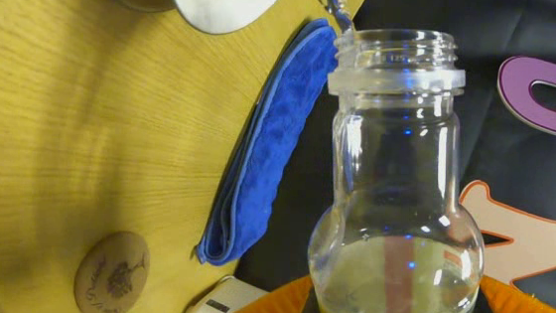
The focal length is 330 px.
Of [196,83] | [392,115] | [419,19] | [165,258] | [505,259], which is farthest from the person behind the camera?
[419,19]

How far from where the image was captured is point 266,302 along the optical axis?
0.12 meters

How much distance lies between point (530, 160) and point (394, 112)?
582 millimetres

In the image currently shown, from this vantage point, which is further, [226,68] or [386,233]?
[226,68]

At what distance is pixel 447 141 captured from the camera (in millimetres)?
82

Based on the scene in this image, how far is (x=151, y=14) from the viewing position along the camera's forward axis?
5.84 inches

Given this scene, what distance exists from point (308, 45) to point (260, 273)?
0.45 metres

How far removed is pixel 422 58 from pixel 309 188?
49.9 centimetres

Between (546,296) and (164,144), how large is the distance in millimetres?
708

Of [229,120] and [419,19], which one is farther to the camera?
[419,19]

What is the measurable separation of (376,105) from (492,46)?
0.65 metres

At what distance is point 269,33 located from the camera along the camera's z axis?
11.84 inches

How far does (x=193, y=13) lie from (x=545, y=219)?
25.89 inches

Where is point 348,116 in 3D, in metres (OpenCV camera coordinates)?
(0.021, -0.013, 0.091)

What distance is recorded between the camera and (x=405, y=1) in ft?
1.91

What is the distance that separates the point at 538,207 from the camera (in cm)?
44.1

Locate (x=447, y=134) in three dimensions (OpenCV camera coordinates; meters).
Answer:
(0.049, -0.007, 0.082)

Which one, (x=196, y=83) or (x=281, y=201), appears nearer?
(x=196, y=83)

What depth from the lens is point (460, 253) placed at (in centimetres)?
8.4

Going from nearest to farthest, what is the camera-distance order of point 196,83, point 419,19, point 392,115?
point 392,115
point 196,83
point 419,19

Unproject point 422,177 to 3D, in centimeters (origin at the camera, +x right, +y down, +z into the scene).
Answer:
(4.2, 0.7, 8.5)

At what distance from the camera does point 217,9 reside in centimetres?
11.8

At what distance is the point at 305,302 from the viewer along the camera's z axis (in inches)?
4.66
